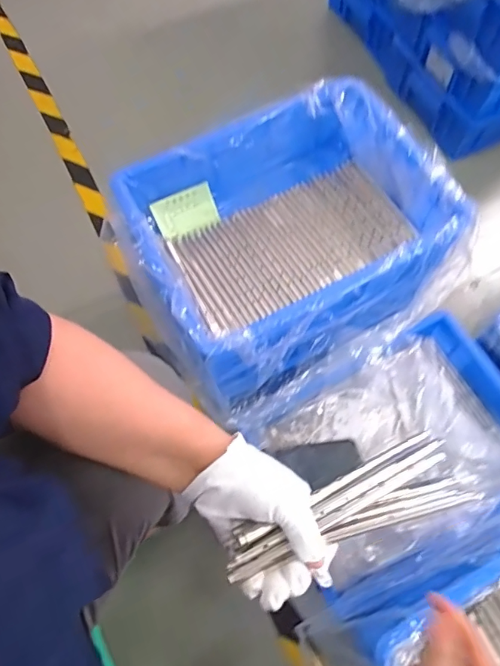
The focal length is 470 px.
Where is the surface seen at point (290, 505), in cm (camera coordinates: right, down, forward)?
(3.1, 12.9, 35.0)

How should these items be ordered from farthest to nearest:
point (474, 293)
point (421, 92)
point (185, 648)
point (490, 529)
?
point (421, 92) → point (474, 293) → point (185, 648) → point (490, 529)

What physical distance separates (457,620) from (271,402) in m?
0.34

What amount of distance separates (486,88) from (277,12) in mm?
679

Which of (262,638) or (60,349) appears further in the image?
(262,638)

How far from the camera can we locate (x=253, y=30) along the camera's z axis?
1.35 meters

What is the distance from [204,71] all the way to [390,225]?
102.0cm

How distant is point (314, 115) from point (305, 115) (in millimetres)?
20

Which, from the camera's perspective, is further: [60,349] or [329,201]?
[329,201]

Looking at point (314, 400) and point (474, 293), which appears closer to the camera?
point (314, 400)

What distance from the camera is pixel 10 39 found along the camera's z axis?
1240 millimetres

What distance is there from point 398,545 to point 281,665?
0.769ft

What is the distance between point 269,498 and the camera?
13.44 inches

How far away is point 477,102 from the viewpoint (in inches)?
37.92

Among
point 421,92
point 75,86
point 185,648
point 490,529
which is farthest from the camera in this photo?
point 75,86

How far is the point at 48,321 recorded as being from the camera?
0.35 metres

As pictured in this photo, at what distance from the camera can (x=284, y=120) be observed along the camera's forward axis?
2.300 ft

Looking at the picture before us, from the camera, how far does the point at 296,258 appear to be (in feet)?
2.30

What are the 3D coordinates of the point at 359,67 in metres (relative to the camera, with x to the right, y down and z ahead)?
(0.323, -0.787, 1.389)

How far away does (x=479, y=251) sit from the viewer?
1.02m

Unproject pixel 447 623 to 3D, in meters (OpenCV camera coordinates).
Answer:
(0.136, 0.200, 0.324)

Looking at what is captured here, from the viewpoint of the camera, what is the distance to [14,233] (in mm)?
1906

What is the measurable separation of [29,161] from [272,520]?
1857 mm
